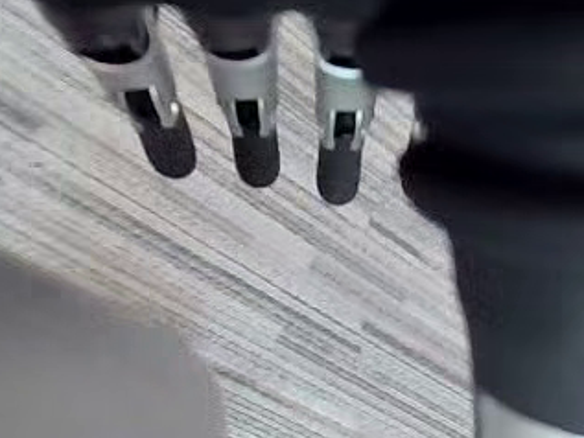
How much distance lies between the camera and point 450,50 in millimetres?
55

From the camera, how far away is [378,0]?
2.60 inches

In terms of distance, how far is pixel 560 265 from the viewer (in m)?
0.048

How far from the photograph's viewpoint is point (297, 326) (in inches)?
26.20

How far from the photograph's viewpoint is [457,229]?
0.057 metres

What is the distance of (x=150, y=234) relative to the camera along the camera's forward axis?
0.623 m

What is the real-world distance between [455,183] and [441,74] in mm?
11

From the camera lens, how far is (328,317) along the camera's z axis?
68.4cm

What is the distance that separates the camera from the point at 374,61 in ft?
0.216

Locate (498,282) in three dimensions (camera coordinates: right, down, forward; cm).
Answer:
(2.1, 0.6, 5.4)

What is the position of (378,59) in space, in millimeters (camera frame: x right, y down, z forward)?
(10, -17, 65)

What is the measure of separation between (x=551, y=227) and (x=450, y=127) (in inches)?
0.59

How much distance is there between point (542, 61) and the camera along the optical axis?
4.7 cm

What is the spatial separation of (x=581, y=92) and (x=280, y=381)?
25.02 inches

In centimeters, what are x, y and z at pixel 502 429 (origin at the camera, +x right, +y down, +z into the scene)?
(2.3, 2.3, 5.6)
